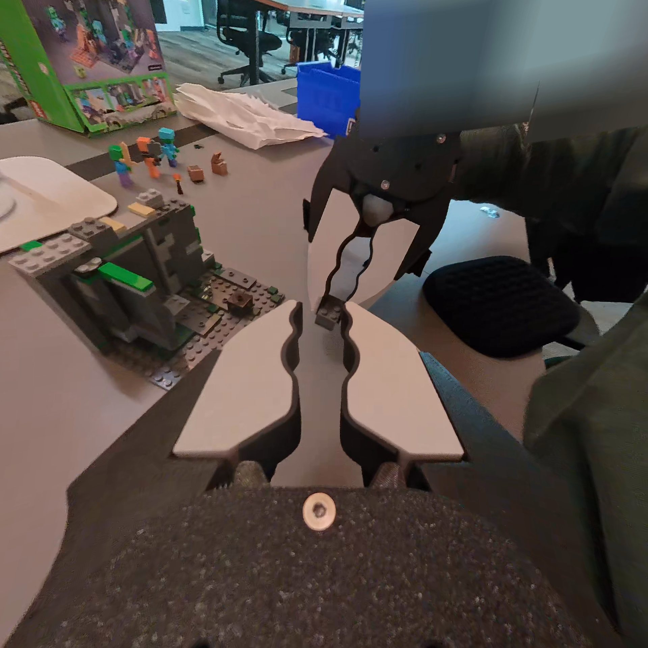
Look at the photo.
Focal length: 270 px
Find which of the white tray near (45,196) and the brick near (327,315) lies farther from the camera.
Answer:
Probably the white tray.
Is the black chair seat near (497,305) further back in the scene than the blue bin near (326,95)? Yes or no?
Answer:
No.
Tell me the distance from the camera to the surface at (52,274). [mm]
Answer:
Roughly 147 millimetres.
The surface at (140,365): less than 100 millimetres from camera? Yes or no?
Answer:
No.
